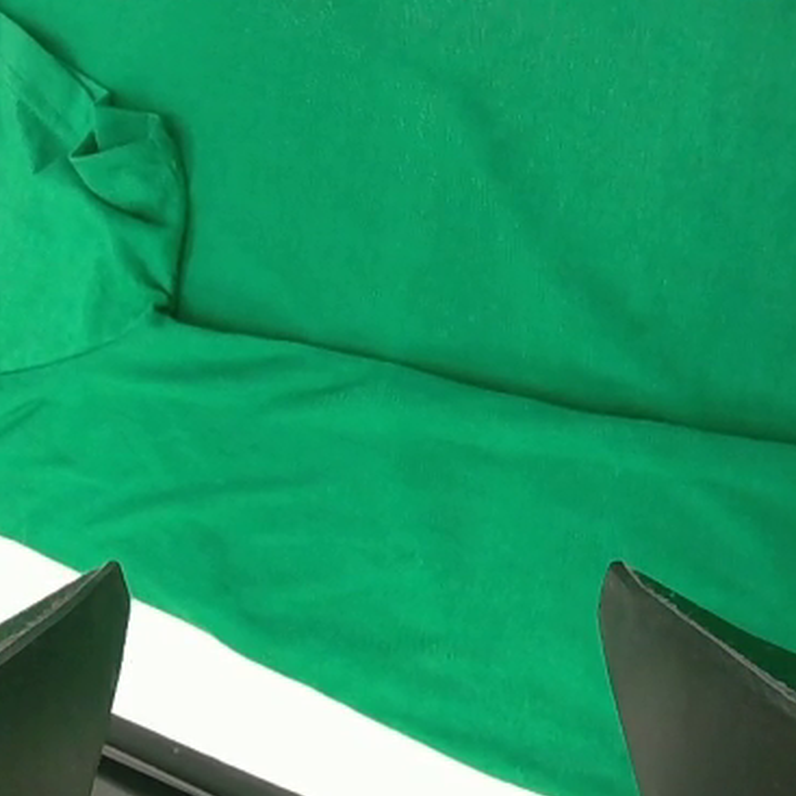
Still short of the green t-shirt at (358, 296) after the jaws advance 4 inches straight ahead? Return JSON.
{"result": true}
